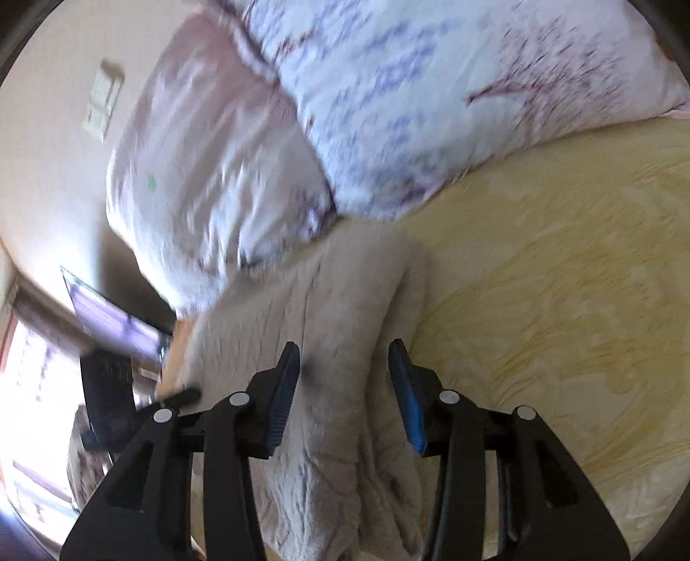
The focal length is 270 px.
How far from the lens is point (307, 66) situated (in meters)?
0.183

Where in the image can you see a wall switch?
(101, 104)

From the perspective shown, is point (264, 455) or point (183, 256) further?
point (183, 256)

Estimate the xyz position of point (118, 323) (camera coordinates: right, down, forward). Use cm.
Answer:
(-181.9, 34.3, 152.8)

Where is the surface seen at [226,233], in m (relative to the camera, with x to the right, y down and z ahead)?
(-0.165, -0.066, 0.339)

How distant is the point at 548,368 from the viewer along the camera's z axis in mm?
101

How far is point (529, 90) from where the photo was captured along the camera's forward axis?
11.1 cm

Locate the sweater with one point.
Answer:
(328, 311)

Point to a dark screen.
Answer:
(112, 315)

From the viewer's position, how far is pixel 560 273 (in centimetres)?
11.6

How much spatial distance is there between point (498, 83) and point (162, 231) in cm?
45.6

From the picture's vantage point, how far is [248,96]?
23.0 cm

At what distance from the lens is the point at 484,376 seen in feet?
0.411

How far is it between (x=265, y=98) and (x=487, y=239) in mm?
264

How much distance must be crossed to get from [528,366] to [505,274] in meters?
0.060

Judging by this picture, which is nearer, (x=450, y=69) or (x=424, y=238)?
(x=450, y=69)

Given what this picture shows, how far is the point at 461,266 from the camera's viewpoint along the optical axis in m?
0.169

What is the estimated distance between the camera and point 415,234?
0.680ft

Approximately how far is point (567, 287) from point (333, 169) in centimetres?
22.5

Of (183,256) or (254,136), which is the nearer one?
(254,136)
